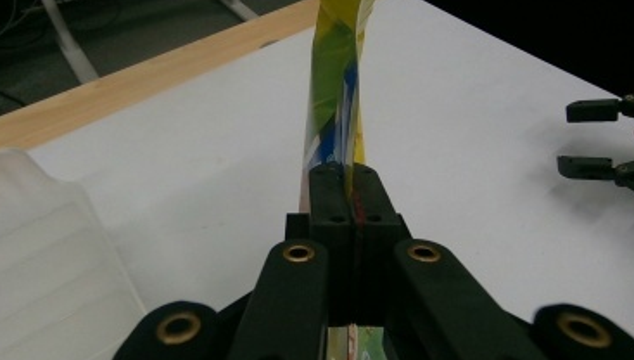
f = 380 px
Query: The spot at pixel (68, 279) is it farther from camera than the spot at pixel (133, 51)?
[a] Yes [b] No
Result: b
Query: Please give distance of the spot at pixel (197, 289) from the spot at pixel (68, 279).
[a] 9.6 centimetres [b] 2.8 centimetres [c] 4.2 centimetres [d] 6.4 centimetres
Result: a
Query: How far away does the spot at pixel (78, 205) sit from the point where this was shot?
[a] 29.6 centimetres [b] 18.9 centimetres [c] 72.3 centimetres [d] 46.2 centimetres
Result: a
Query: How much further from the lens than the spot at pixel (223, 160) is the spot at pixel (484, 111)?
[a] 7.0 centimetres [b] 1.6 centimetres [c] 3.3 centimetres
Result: a
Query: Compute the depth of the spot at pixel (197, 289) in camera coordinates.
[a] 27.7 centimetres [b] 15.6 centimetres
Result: a
